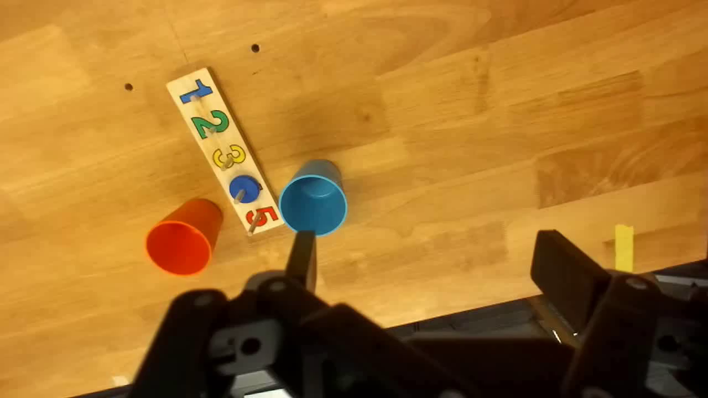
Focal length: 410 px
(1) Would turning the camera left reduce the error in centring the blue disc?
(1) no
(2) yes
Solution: 2
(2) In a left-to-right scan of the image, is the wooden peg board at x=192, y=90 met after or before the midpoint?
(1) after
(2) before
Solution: 2
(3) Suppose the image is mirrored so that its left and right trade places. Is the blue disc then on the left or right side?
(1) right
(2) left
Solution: 1
